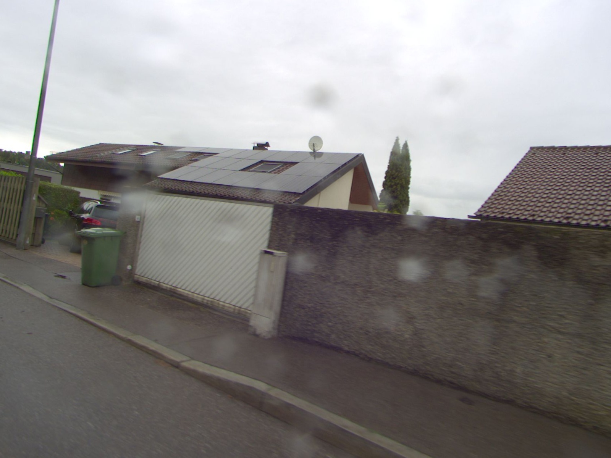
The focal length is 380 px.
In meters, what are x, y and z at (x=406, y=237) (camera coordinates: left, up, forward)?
(-1.19, -0.10, 4.42)

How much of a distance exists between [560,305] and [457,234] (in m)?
1.15

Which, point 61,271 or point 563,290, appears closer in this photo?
point 563,290

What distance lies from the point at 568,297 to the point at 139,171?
2290 centimetres

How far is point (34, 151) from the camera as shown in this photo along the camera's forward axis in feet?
33.4

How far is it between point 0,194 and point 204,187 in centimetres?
659

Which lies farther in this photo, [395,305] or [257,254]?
[257,254]

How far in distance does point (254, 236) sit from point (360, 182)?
14.3m

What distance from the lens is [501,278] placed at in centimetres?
378

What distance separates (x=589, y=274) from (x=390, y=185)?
37.0 feet

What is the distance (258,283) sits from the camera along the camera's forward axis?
562 centimetres

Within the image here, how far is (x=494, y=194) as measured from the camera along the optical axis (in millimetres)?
12664

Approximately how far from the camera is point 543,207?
11.1 m

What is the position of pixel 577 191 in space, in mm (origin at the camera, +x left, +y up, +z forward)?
(-8465, 1122, 11478)

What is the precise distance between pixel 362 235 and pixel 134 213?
504 centimetres

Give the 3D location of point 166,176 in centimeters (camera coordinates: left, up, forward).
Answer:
(640, 232, 1766)

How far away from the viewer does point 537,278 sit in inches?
142

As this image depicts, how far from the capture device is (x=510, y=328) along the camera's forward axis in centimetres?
367

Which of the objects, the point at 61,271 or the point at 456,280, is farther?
the point at 61,271

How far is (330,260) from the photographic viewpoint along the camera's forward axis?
492cm

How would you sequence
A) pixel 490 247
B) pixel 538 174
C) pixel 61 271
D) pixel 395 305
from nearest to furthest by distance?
pixel 490 247 < pixel 395 305 < pixel 61 271 < pixel 538 174

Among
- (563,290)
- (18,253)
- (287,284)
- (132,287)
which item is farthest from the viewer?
(18,253)

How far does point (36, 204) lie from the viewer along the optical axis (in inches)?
412
